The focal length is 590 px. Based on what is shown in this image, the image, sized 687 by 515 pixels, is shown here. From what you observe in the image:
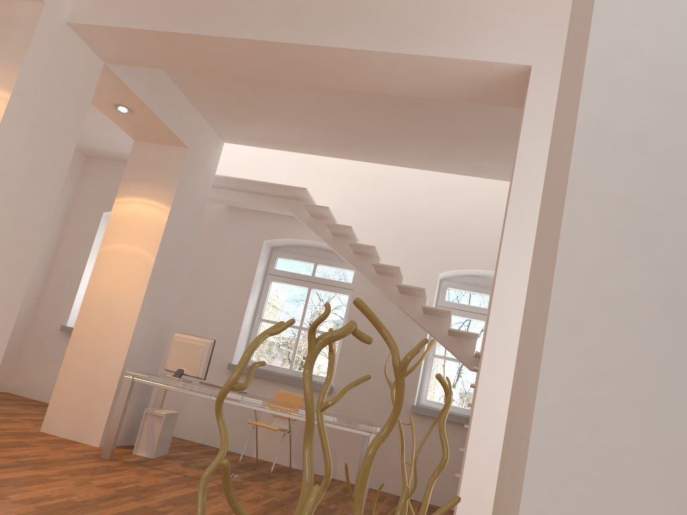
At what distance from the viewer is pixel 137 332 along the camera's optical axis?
5713mm

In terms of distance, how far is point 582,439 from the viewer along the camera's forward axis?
65 cm

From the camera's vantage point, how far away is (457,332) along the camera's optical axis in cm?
595

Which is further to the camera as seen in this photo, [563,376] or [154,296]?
[154,296]

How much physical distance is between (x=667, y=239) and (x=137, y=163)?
6.06m

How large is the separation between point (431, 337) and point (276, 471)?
2.45m

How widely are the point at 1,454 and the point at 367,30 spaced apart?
12.7 feet

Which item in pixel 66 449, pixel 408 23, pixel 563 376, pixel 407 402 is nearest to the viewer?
pixel 563 376

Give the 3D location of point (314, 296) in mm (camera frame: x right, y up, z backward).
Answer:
(-461, -624, -9617)

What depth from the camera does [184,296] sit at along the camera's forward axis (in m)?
7.73

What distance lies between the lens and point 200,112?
20.1ft

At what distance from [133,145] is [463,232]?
12.8ft

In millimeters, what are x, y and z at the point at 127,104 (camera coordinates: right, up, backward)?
(-1928, 1365, -5319)

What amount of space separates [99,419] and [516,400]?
5.39 metres

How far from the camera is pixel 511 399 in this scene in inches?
38.0

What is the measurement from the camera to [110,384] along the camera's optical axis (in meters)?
5.55

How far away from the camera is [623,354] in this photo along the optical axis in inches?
26.0

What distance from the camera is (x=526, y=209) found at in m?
3.21

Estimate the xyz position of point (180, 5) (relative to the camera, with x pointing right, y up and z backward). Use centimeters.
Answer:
(-110, 169, -399)

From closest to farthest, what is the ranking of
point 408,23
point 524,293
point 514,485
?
point 514,485 → point 524,293 → point 408,23

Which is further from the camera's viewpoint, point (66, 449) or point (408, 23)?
point (66, 449)

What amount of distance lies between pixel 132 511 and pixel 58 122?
269cm
